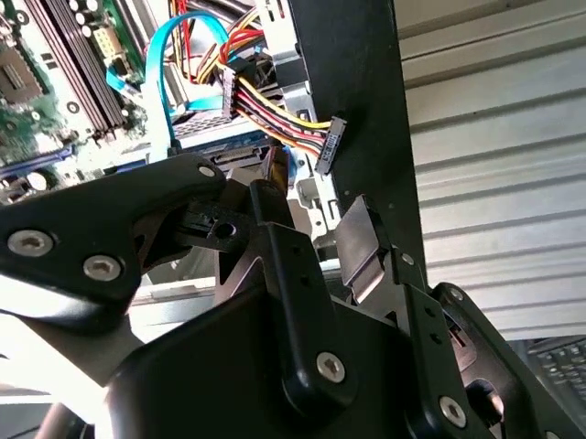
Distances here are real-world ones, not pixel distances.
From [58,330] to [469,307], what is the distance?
107 millimetres

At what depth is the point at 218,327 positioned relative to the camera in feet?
0.226

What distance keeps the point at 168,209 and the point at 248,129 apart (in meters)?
0.102

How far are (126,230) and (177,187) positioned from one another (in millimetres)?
23

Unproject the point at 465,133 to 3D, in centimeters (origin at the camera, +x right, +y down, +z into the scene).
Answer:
(15.5, -7.5, 32.0)

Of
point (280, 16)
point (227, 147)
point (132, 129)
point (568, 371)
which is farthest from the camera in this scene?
point (568, 371)

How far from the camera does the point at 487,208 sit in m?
0.356

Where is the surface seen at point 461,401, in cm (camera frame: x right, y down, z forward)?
(3.5, 3.7, 7.3)

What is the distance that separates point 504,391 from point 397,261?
0.146 feet

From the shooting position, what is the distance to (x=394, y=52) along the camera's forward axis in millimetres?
134

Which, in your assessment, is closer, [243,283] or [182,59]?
[243,283]

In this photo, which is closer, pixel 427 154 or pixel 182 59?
pixel 182 59

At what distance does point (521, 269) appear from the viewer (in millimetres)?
389

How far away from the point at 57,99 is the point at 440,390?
0.382 meters

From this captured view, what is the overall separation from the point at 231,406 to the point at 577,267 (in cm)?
45.0

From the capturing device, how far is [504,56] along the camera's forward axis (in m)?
0.284

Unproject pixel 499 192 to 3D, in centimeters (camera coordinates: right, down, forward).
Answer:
(20.0, -2.4, 34.6)

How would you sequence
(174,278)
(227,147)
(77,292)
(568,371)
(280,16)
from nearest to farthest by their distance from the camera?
(77,292) → (280,16) → (227,147) → (174,278) → (568,371)

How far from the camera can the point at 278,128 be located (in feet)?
0.495

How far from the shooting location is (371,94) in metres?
0.143

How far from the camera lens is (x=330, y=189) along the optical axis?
0.569 ft

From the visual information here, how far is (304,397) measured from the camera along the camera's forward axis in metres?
0.061

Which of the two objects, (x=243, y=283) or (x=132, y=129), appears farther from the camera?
(x=132, y=129)
